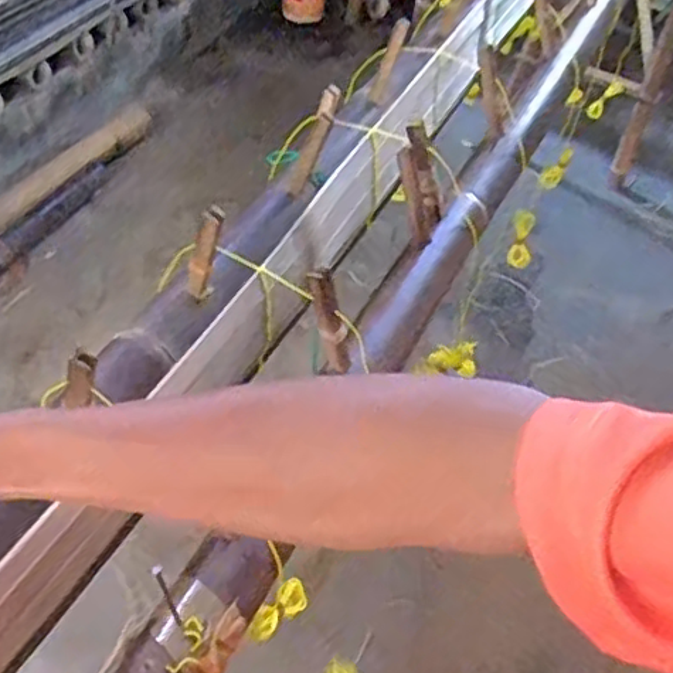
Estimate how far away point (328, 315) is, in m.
0.519
